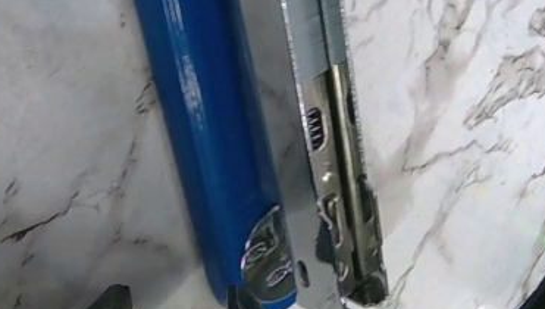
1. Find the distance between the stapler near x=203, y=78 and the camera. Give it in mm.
About 137 mm from the camera.
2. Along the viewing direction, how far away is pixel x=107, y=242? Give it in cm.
14.1 cm.
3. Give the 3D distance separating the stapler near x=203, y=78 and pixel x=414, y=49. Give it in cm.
Close to 8.1 cm.
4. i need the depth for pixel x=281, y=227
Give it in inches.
Its depth is about 6.3 in.
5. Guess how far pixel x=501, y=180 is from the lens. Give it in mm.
Somewhere near 250 mm.
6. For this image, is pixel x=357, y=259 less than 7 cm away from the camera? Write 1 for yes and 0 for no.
0
